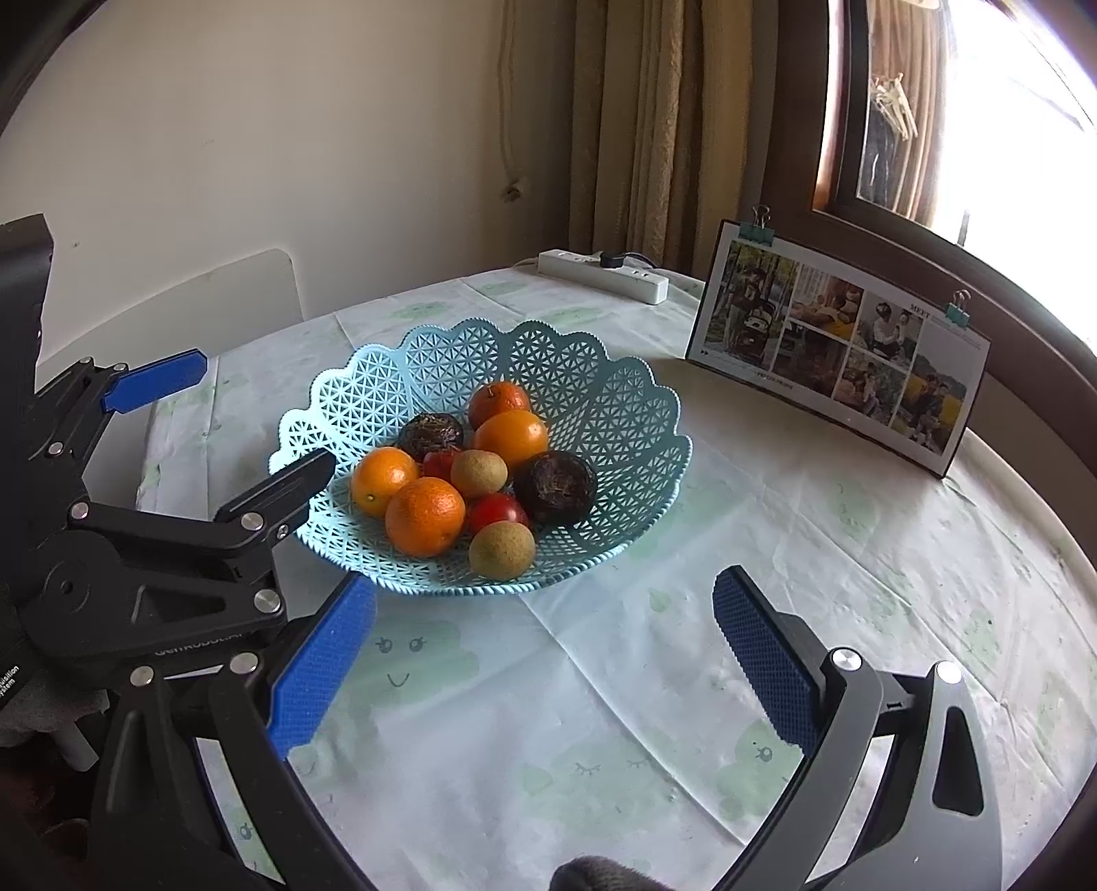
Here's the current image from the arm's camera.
Question: If a horizontal line sweeps down the photo from its top edge, which would it touch first, the dark fruit at (554, 484) or the white power strip?
Answer: The white power strip.

Question: Suppose someone insists the white power strip is not closer to the camera than the dark fruit at (554, 484). Are they wrong or right?
Answer: Right.

Question: Rebuilding this photo as paper cutout layers, should the dark fruit at (554, 484) be placed behind the white power strip?
Answer: No.

